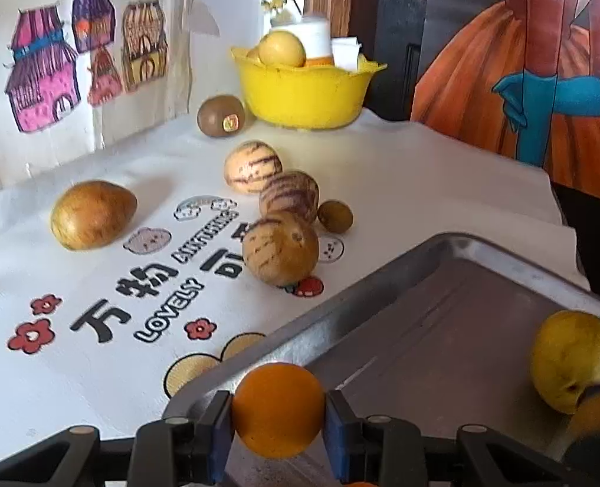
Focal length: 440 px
At what distance from the camera does the yellow bowl at 303,91 appear? 53.3 centimetres
distance camera point 449,22 76.6 centimetres
Which sits in front relative to the camera, the brown mango-like fruit at 92,215 or the kiwi at 222,116? the brown mango-like fruit
Distance of point 576,24 relative to the small brown fruit at 335,216? 74.5 centimetres
For this image, determine the depth of the metal tray at 462,265. 33.8 centimetres
